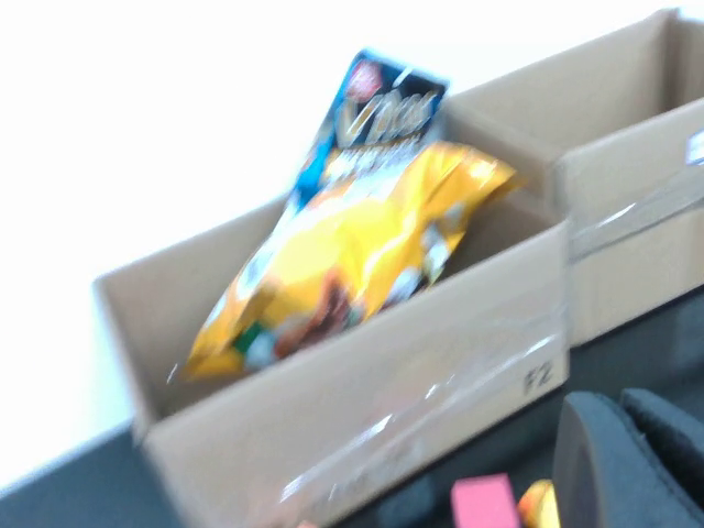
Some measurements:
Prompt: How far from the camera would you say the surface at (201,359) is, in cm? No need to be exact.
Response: approx. 45 centimeters

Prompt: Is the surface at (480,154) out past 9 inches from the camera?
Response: yes

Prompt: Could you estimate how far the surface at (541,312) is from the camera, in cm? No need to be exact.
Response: approx. 49 centimeters

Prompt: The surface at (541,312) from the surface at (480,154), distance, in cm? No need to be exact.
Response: approx. 14 centimeters

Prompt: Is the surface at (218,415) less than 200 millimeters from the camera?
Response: no

